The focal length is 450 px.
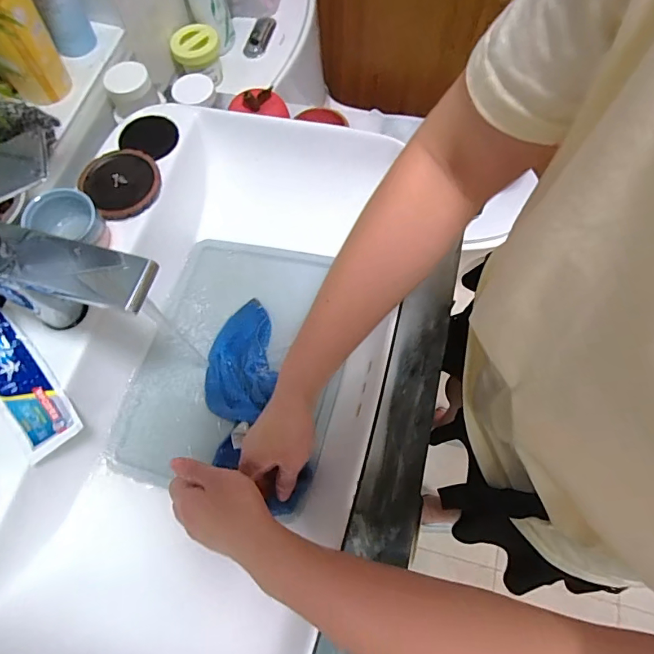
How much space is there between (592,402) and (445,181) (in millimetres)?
167

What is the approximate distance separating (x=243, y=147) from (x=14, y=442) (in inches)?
16.28

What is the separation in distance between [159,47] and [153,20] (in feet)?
0.13

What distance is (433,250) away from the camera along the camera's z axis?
0.34m

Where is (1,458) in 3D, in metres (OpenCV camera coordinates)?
(-0.299, 0.120, 0.411)

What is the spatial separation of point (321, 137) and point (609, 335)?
0.42 m

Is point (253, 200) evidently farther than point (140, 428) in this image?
Yes

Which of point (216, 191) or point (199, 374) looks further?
point (216, 191)

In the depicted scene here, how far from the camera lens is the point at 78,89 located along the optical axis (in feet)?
2.01

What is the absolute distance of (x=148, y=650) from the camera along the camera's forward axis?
0.39m

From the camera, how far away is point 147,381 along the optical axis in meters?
0.54

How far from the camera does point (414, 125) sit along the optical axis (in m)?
0.62

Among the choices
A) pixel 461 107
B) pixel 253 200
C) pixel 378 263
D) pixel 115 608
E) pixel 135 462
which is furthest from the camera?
pixel 253 200

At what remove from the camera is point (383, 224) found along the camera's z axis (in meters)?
0.33

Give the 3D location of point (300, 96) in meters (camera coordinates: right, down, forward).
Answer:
(-0.073, -0.631, 1.223)

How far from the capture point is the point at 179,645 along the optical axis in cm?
40.1

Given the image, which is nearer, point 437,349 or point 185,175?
point 437,349

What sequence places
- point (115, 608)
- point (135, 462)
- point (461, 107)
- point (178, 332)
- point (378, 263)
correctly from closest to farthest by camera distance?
1. point (461, 107)
2. point (378, 263)
3. point (115, 608)
4. point (135, 462)
5. point (178, 332)

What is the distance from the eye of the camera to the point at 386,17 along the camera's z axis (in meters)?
1.11

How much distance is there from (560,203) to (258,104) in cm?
49.4

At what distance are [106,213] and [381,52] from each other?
989mm

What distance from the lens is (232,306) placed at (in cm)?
57.3

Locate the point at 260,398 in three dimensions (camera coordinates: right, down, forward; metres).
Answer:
(-0.072, 0.077, 0.485)
